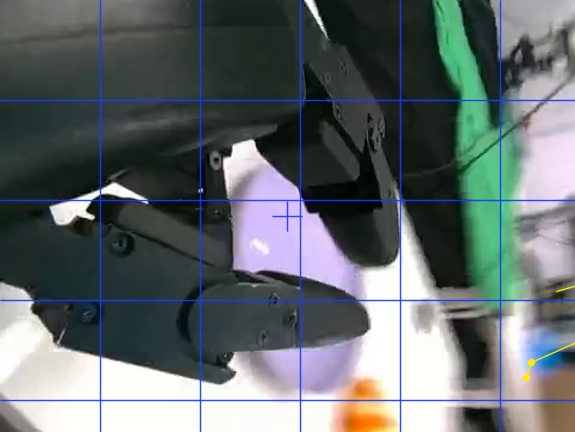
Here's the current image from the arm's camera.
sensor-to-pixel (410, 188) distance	911 mm
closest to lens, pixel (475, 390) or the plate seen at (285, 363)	the plate seen at (285, 363)
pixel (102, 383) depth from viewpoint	235 mm
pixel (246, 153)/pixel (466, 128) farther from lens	pixel (466, 128)
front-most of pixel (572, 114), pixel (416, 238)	pixel (416, 238)
